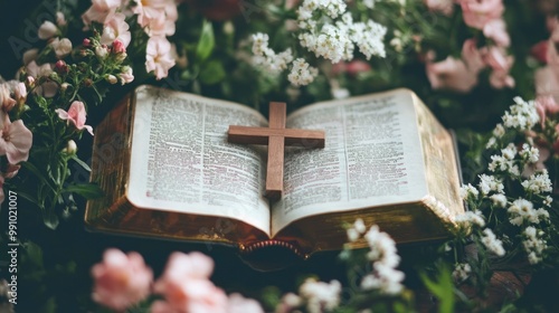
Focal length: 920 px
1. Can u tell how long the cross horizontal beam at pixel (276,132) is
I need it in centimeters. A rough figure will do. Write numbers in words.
eight centimetres
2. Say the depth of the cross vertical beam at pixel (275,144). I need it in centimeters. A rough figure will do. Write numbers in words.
seventy-six centimetres
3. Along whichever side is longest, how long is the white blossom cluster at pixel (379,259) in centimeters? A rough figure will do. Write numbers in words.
six centimetres
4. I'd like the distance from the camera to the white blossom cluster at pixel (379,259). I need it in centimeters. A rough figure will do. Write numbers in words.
sixty-four centimetres
